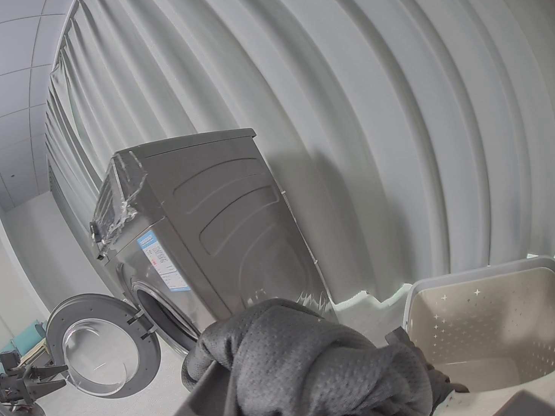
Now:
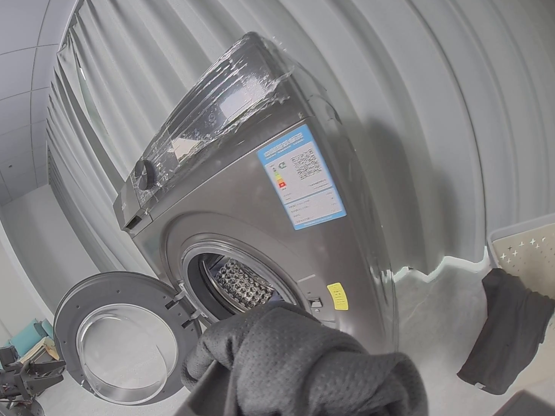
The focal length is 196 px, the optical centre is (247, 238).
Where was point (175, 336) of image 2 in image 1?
[136, 345]
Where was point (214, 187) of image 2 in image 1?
[129, 253]
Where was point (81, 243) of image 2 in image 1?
[80, 248]
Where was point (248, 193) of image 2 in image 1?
[144, 263]
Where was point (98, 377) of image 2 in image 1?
[79, 375]
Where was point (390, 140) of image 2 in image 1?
[333, 174]
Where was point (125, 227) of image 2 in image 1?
[97, 259]
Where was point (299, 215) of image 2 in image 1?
[170, 283]
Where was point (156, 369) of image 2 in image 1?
[119, 371]
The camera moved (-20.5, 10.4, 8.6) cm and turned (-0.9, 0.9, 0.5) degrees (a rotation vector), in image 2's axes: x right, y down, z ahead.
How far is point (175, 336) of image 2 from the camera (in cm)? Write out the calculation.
Match in image 1: (136, 345)
Lens distortion: too large to triangulate
Estimated depth ≈ 52.6 cm
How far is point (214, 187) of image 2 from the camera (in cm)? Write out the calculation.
Match in image 1: (129, 253)
Lens distortion: too large to triangulate
Estimated depth ≈ 28.5 cm
